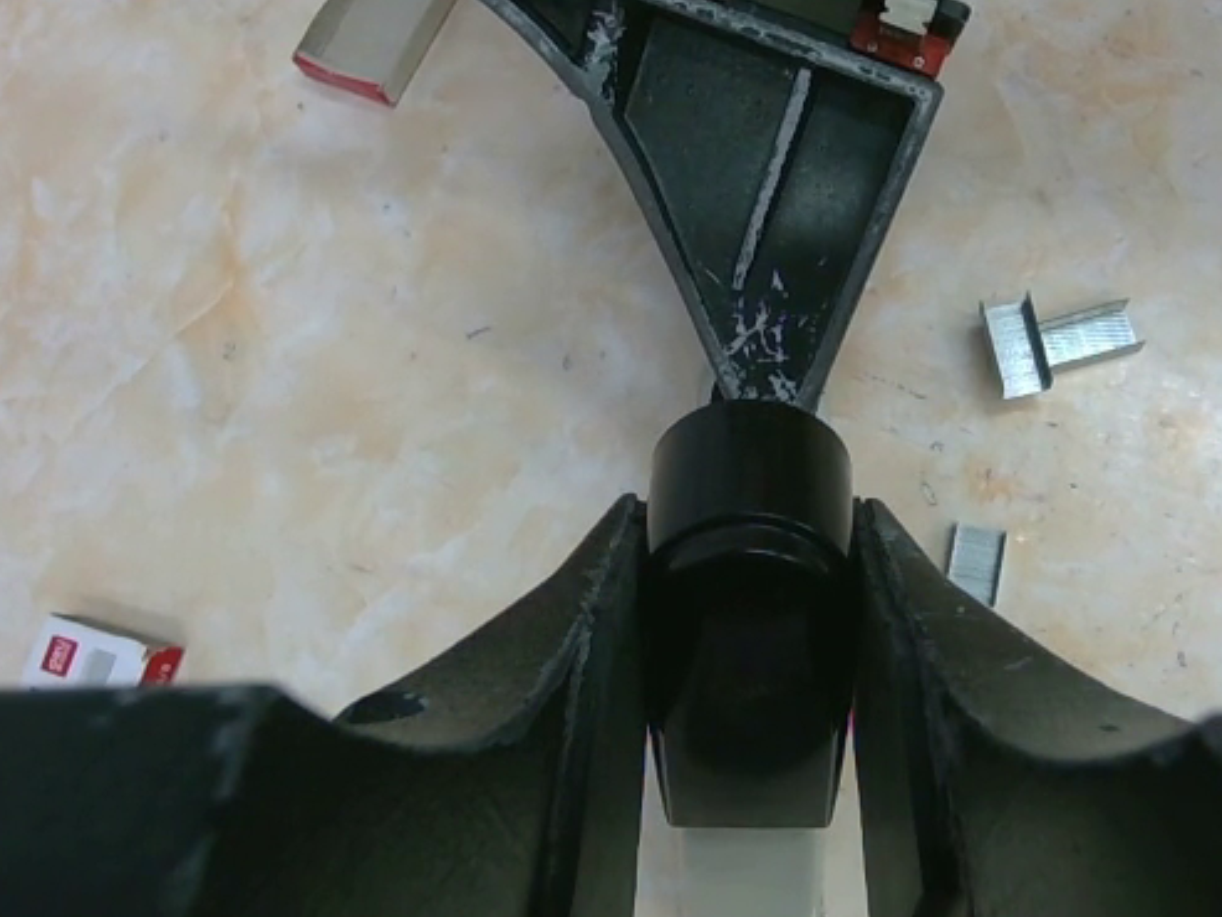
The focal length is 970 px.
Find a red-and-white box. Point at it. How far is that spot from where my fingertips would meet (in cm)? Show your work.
Where the fingertips would meet: pixel (755, 525), depth: about 14.9 cm
Red-and-white box: pixel (78, 653), depth: about 26.7 cm
Ahead = object depth - fingertip depth = 26.7 - 14.9 = 11.8 cm
Right of the fingertips: about -18.8 cm
Down from the fingertips: about 5.1 cm
Distance = sqrt(ahead^2 + right^2 + down^2) = sqrt(11.8^2 + (-18.8)^2 + 5.1^2) = 22.8 cm
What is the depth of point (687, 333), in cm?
27.6
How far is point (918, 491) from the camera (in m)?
0.253
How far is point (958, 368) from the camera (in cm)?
26.0
